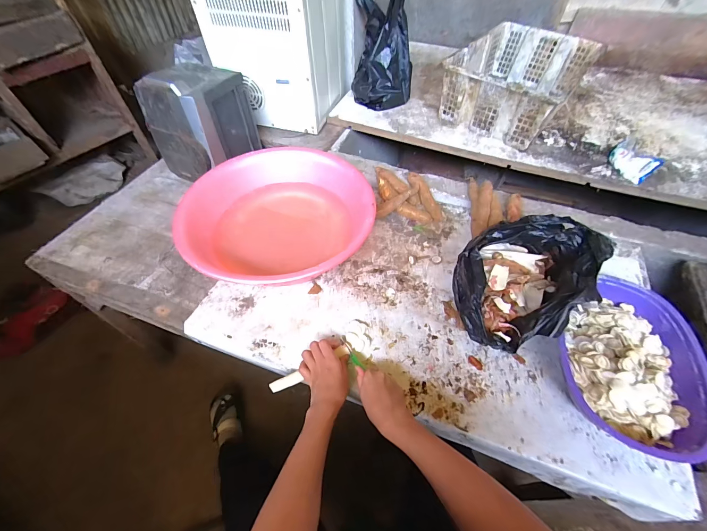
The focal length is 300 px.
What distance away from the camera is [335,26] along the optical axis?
2.941ft

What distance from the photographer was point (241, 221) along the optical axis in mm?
724

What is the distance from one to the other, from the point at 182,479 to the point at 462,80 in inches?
59.18

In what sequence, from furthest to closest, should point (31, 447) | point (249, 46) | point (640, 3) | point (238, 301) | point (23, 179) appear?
point (23, 179) → point (640, 3) → point (31, 447) → point (249, 46) → point (238, 301)

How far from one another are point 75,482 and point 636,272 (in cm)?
166.0

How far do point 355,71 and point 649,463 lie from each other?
4.112 feet

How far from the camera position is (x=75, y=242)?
72.8 cm

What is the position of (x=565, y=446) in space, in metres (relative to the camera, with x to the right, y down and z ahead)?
(0.333, 0.283, 0.469)

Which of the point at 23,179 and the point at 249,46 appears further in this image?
the point at 23,179

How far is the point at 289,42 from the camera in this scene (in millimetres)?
775

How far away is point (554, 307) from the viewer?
514mm

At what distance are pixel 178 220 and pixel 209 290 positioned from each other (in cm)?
16.3

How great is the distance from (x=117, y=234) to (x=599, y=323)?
1081mm

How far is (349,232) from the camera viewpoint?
0.706 metres

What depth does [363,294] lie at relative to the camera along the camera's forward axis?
0.642 m

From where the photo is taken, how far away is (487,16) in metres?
1.250

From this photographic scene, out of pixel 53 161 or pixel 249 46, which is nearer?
pixel 249 46

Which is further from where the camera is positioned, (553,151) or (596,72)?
(596,72)

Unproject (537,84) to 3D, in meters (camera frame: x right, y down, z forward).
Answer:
(0.675, -0.661, 1.097)

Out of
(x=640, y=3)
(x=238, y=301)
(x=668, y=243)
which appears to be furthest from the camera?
(x=640, y=3)

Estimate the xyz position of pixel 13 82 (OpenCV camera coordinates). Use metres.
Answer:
(-1.408, -0.757, 1.238)

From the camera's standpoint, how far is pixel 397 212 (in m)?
0.779

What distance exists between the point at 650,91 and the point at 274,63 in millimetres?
1317
